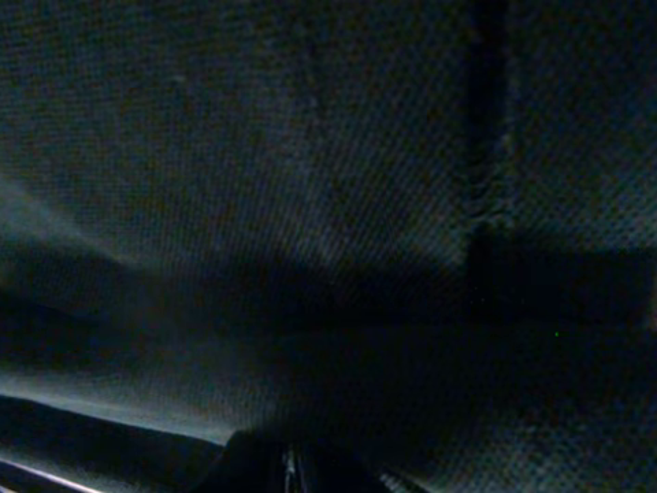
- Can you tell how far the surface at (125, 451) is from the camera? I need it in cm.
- About 11.9 centimetres.
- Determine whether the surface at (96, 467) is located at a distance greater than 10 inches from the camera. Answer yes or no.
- no
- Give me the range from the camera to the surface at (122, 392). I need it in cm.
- The camera is 9.9 centimetres from the surface at (122, 392).
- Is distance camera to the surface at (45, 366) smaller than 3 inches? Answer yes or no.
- no
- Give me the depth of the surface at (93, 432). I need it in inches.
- Its depth is about 4.8 inches.
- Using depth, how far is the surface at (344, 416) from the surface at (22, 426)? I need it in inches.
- They're about 4.3 inches apart.
